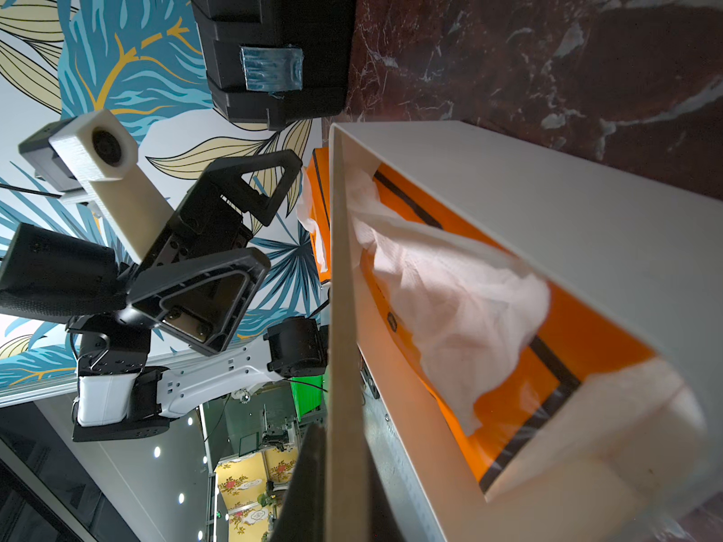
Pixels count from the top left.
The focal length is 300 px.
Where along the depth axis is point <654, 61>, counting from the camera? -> 12.3 centimeters.
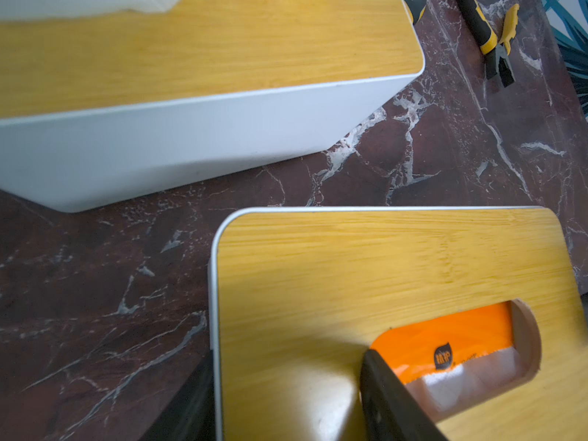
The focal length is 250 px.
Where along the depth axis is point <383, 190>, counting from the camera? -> 23.8 centimeters.
